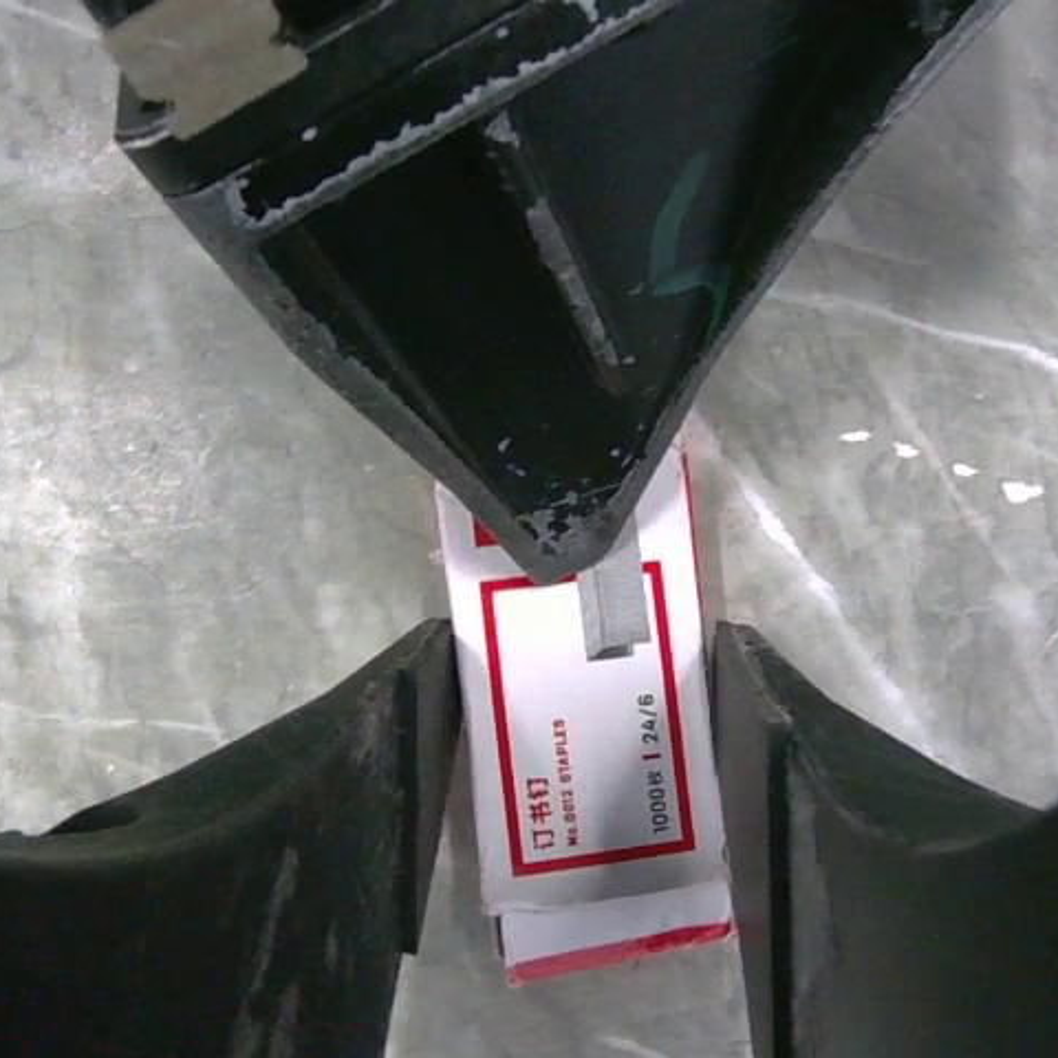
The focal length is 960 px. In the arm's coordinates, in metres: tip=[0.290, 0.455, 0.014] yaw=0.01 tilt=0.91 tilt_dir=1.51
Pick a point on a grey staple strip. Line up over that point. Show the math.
Grey staple strip: pixel (613, 607)
Where the gripper would land: (584, 644)
Gap right in the image ≈ 0.003 m
Gap up in the image ≈ 0.006 m
Image right, in the arm's axes = (cos(yaw), sin(yaw)) = (cos(0.01), sin(0.01)) = (1.000, 0.010)
Image up, in the arm's axes = (-sin(yaw), cos(yaw)) = (-0.010, 1.000)
Move = gap right · image right + gap up · image up = 0.003 · (1.000, 0.010) + 0.006 · (-0.010, 1.000) = (0.003, 0.006) m
Goal = tip + move = (0.290, 0.455) + (0.003, 0.006) = (0.293, 0.461) m
Length of the move = √(0.003² + 0.006²) = 0.007 m
Already lined up (within 0.02 m)? 0.007 < 0.02, so yes
